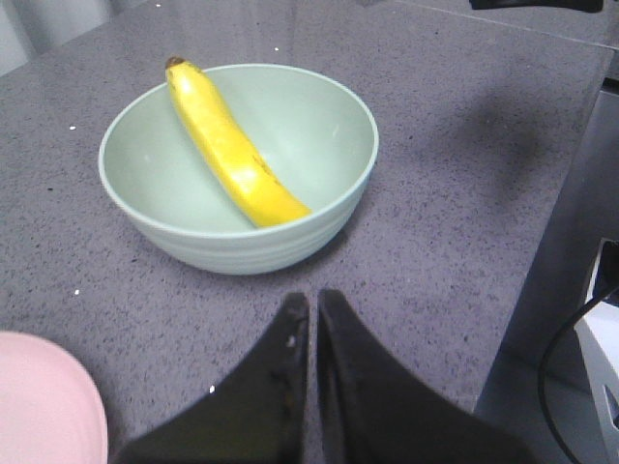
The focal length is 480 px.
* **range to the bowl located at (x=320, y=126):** 0.407 m
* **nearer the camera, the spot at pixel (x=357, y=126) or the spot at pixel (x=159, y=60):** the spot at pixel (x=357, y=126)
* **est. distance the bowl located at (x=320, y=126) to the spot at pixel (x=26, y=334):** 0.261 m
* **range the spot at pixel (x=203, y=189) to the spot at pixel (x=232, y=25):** 0.334 m
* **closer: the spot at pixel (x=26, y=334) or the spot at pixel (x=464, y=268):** the spot at pixel (x=26, y=334)
